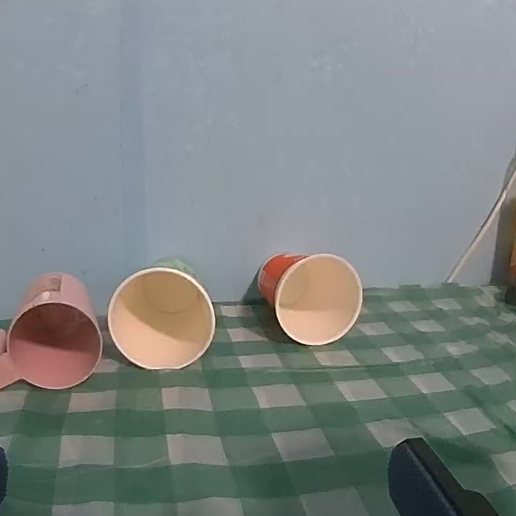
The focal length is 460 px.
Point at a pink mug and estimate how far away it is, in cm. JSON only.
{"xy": [49, 346], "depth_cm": 39.9}
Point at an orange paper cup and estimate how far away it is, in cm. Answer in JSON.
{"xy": [316, 295], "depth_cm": 47.0}
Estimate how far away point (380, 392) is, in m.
0.35
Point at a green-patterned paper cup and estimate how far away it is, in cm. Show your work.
Pixel: (158, 316)
Opposite edges: (132, 274), (190, 363)
Size in pixels = √((190 - 132)² + (363 - 274)²) = 106 px
True size ≈ 9.0 cm
Distance = focal length × true size / size in pixels = 460 × 9.0 / 106 = 39.1 cm
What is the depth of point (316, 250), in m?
0.53
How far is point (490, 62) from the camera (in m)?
0.47
